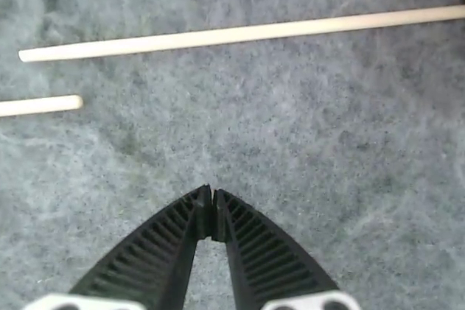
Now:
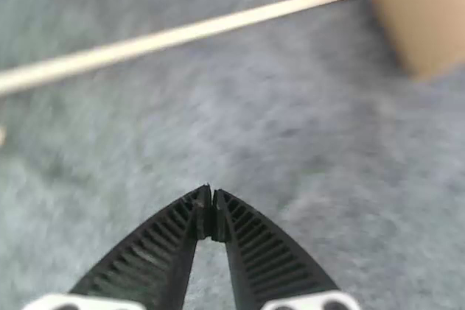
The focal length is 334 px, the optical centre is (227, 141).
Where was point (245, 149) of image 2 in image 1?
[316, 155]
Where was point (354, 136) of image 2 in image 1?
[427, 161]
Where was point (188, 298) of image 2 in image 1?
hidden
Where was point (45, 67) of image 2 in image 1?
[135, 40]
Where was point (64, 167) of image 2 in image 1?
[136, 143]
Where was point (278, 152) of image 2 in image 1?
[349, 164]
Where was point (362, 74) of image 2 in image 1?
[447, 100]
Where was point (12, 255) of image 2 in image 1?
[71, 221]
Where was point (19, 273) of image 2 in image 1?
[74, 240]
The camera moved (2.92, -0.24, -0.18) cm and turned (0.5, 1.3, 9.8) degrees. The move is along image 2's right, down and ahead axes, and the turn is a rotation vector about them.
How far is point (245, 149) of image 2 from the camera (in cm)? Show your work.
Match in image 1: (316, 155)
Lens distortion: small
With the camera's turn undone = (316, 155) rotated by (-0.5, -1.3, -9.8) degrees = (309, 143)
Disparity in x = 309 − 245 = 64 px
Pixels from centre = 309 − 227 = 82 px
Depth = (focal length × move right − pixels from centre × move ahead) ÷ disparity = (334 × 2.92 − 82 × (-0.18)) ÷ 64 = (975.28 − (-14.76)) ÷ 64 = 990.04 ÷ 64 = 15.5 cm
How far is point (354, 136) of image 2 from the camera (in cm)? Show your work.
Match in image 1: (427, 161)
Lens distortion: small
With the camera's turn undone = (427, 161) rotated by (-0.5, -1.3, -9.8) degrees = (418, 130)
Disparity in x = 418 − 354 = 64 px
Pixels from centre = 418 − 227 = 191 px
Depth = (focal length × move right − pixels from centre × move ahead) ÷ disparity = (334 × 2.92 − 191 × (-0.18)) ÷ 64 = (975.28 − (-34.38)) ÷ 64 = 1009.66 ÷ 64 = 15.8 cm
